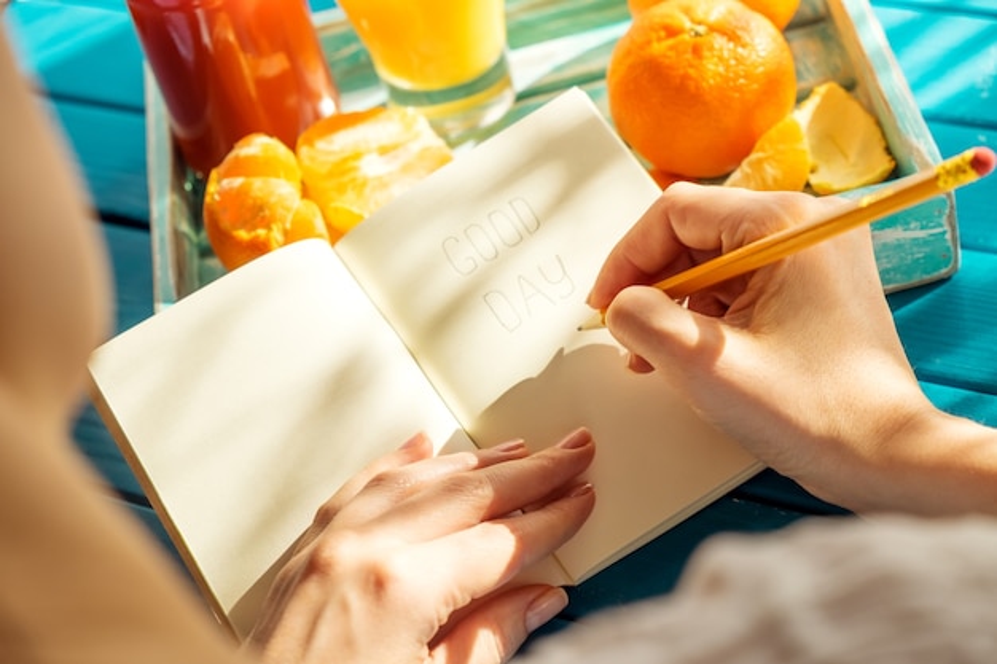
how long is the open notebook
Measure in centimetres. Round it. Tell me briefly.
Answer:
My estimate is 25 centimeters.
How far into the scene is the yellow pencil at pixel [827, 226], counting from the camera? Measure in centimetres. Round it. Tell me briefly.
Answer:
It's about 65 centimeters away.
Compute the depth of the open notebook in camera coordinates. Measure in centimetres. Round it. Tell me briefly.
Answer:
Somewhere near 74 centimeters.
